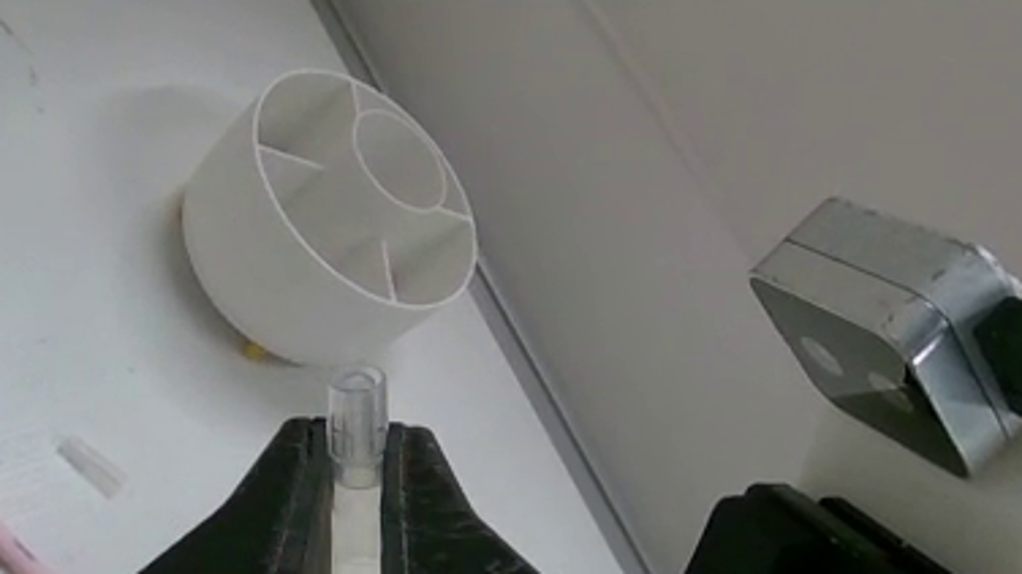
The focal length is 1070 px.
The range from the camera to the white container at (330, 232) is 55.6 cm.
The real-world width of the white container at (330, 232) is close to 13.6 cm.
